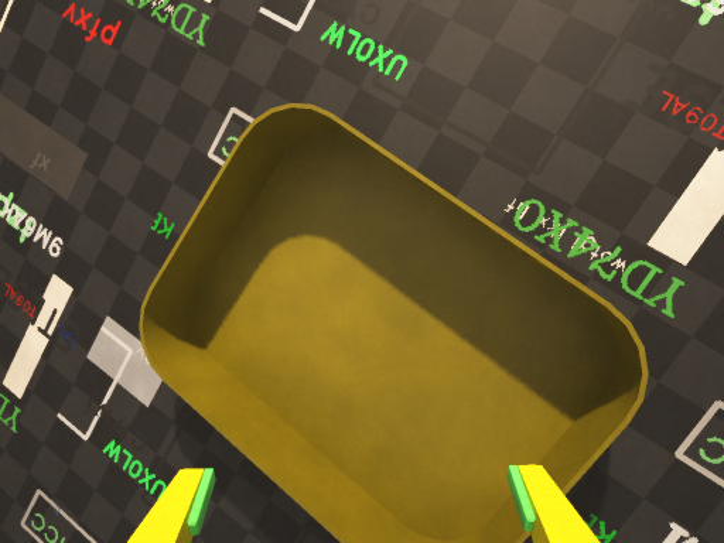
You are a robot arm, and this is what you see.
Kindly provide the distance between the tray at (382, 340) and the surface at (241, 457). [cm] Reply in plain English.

The tray at (382, 340) and the surface at (241, 457) sit about 11.3 cm from each other.

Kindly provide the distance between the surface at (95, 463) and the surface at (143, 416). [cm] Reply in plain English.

The surface at (95, 463) and the surface at (143, 416) sit about 5.1 cm from each other.

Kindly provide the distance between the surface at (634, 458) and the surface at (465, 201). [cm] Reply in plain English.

The surface at (634, 458) and the surface at (465, 201) sit about 14.5 cm from each other.

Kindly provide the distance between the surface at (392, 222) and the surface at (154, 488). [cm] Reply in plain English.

The surface at (392, 222) and the surface at (154, 488) sit about 22.1 cm from each other.

